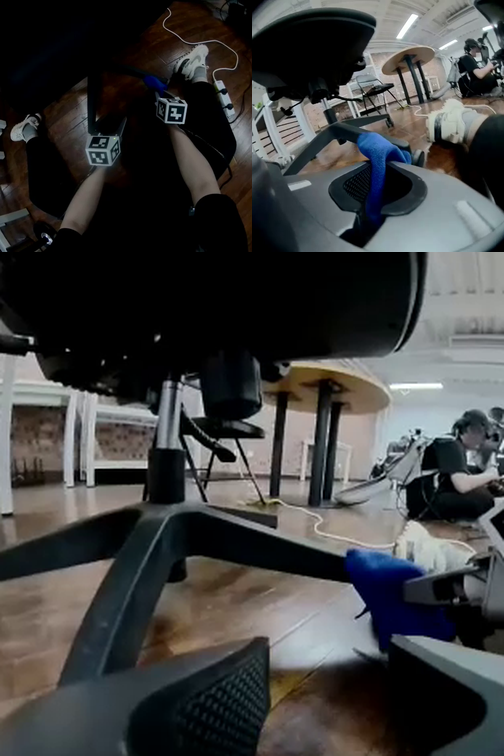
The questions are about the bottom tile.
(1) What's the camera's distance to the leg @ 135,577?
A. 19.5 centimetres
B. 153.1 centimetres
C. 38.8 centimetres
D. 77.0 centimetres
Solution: A
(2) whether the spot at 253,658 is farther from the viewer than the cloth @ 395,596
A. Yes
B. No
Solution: B
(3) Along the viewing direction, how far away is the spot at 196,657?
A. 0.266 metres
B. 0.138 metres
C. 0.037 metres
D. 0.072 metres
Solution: D
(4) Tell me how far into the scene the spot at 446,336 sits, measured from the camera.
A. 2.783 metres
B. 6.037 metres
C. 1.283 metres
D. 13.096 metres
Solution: A
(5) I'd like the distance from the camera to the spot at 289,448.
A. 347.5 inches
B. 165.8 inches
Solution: B
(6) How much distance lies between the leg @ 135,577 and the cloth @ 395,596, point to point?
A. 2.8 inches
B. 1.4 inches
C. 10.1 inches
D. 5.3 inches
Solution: C
